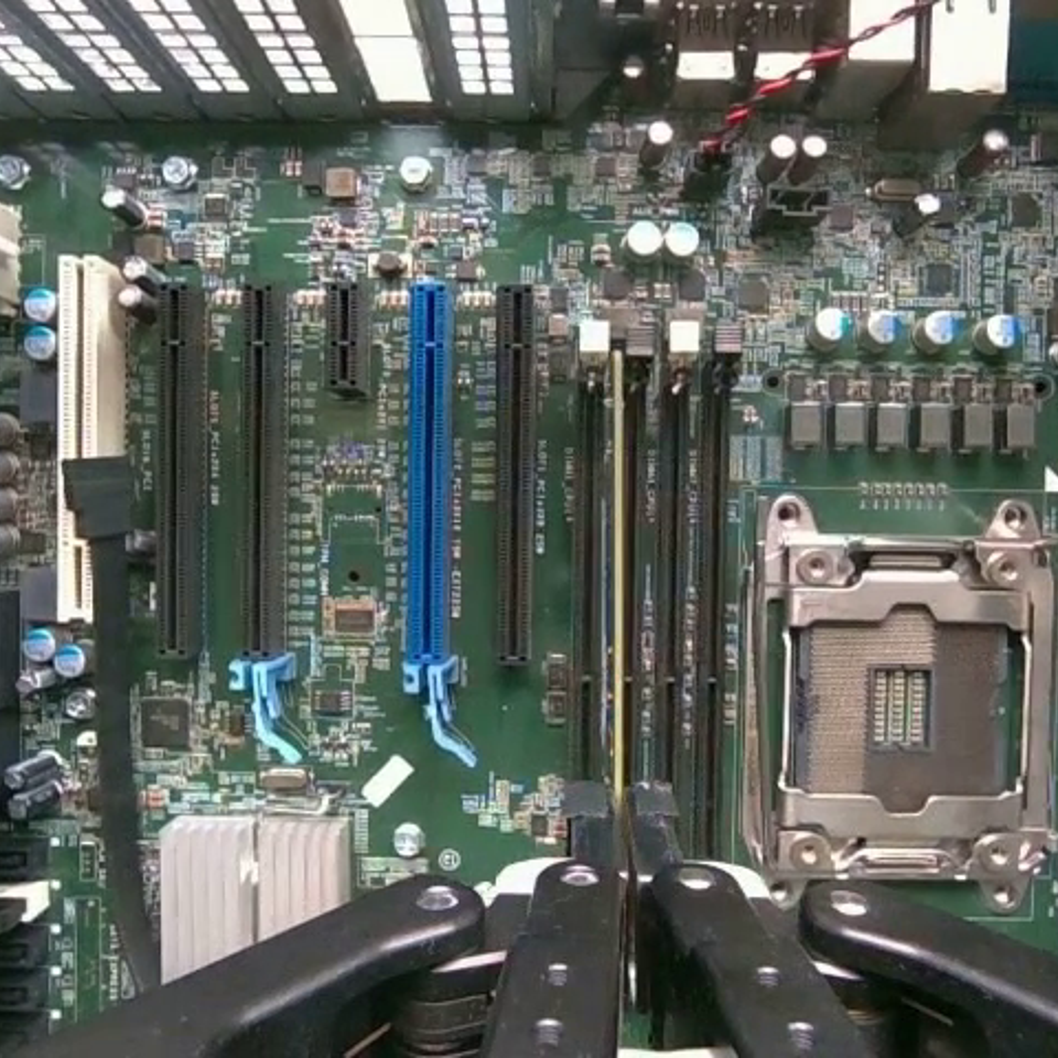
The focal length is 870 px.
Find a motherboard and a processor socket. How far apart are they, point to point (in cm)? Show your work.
Motherboard: pixel (560, 452), depth ≈ 21.6 cm
Processor socket: pixel (904, 671), depth ≈ 21.4 cm
Offset across the image ≈ 10.1 cm
Depth offset = 21.6 - 21.4 = 0.2 cm
Straight-line distance = √(offset across the image² + depth offset²) = √(10.1² + 0.2²) = 10.1 cm
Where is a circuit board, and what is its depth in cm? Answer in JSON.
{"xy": [532, 210], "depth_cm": 21.5}
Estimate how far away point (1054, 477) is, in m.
0.215
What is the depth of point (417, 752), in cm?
21.7
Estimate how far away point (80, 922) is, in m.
0.219
